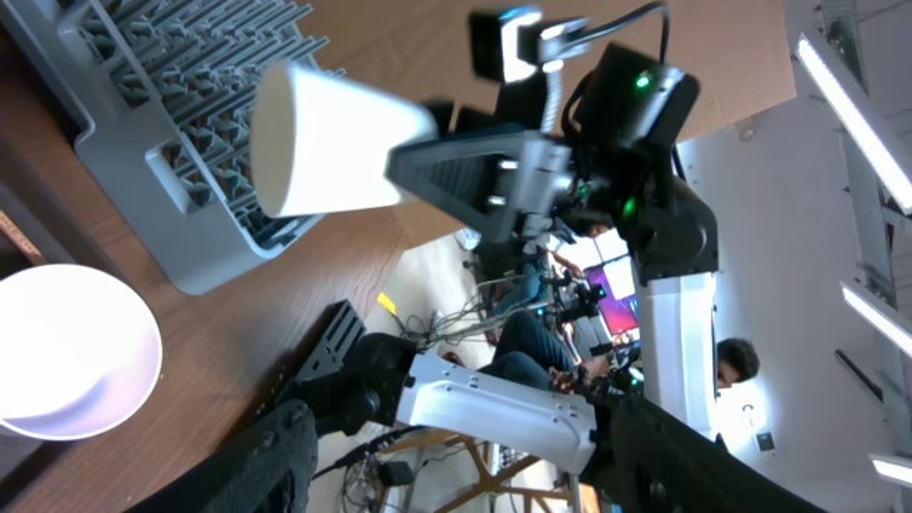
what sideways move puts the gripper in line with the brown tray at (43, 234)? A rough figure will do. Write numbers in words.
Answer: Left thirty-two centimetres
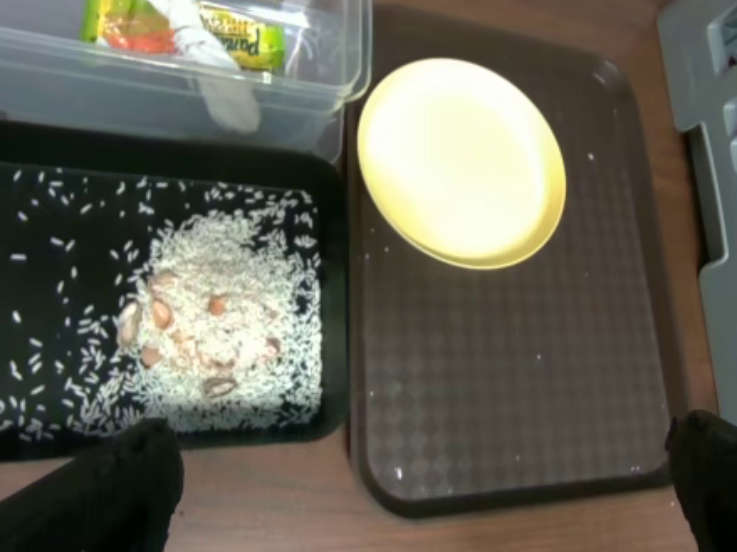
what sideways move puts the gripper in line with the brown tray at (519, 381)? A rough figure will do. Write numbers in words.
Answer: Right eight centimetres
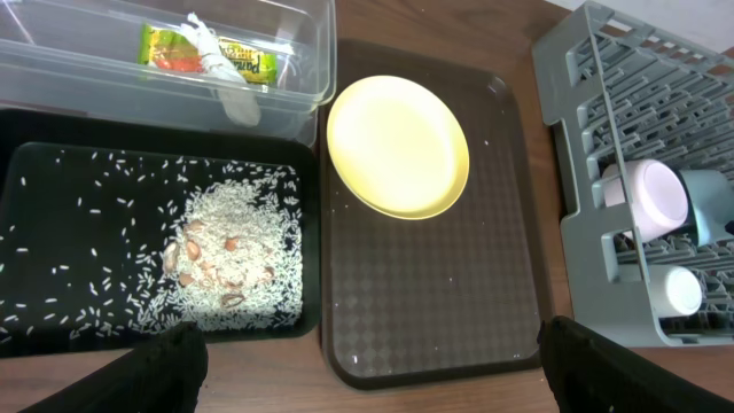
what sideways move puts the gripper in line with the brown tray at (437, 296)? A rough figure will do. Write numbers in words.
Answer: Right eight centimetres
